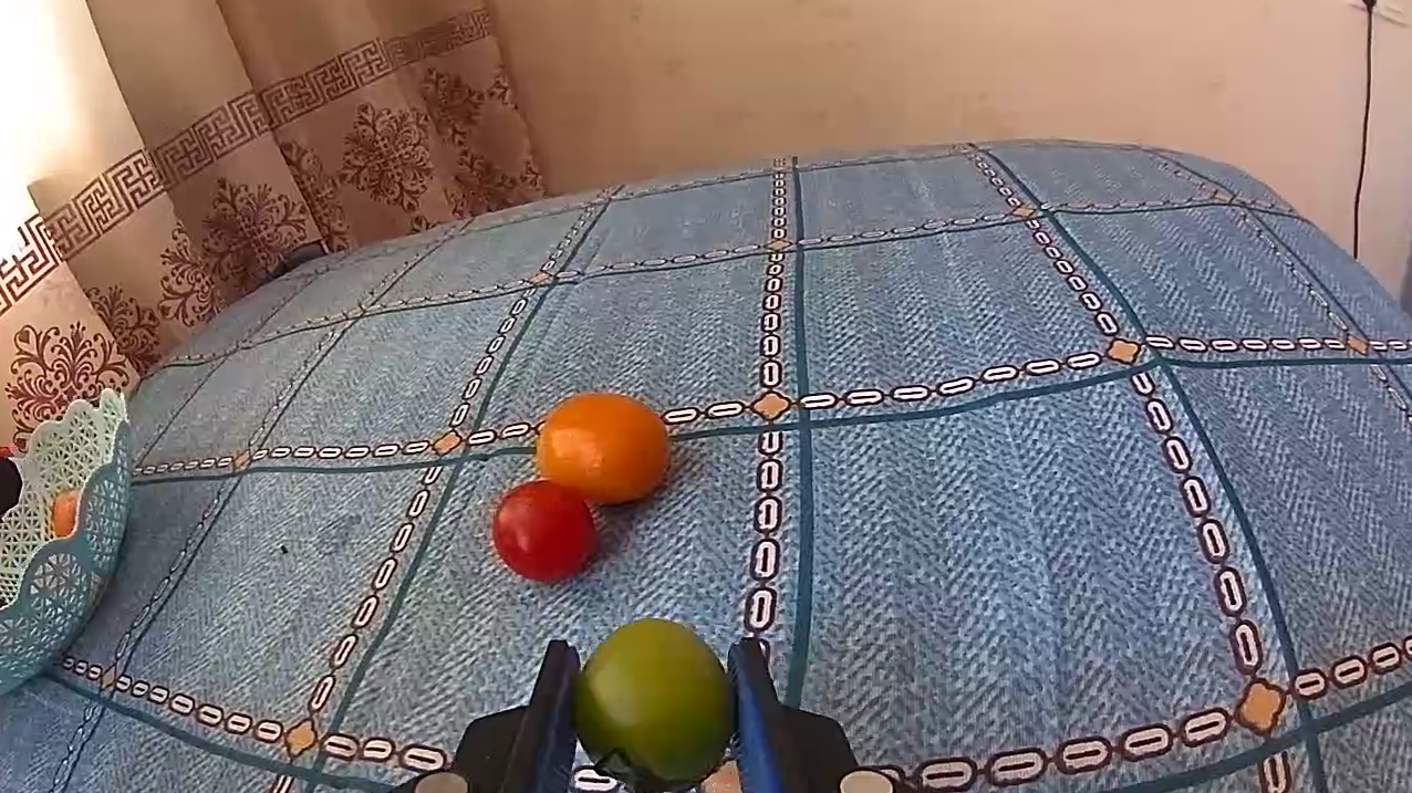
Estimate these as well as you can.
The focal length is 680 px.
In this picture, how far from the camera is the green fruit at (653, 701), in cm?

Around 10.4 cm.

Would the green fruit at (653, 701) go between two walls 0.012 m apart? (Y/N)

N.

